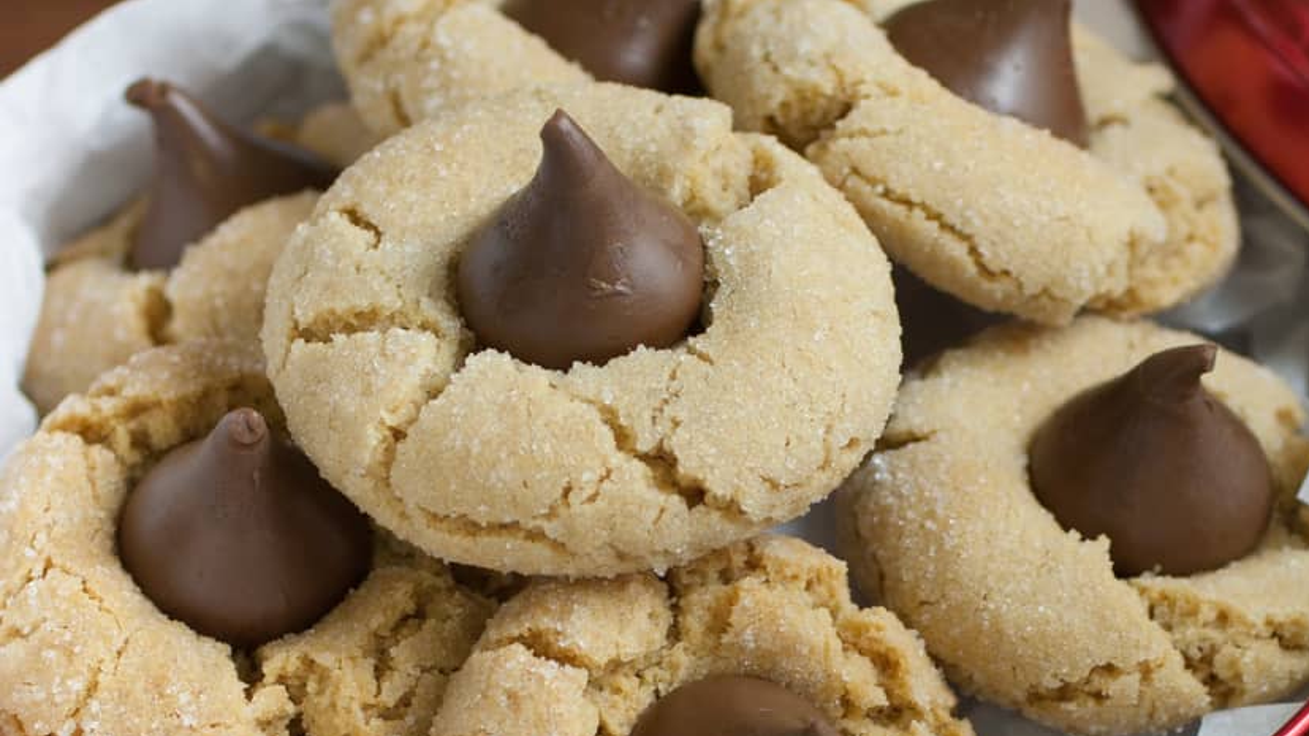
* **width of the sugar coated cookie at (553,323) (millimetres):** 56
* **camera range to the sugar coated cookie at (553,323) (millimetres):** 368
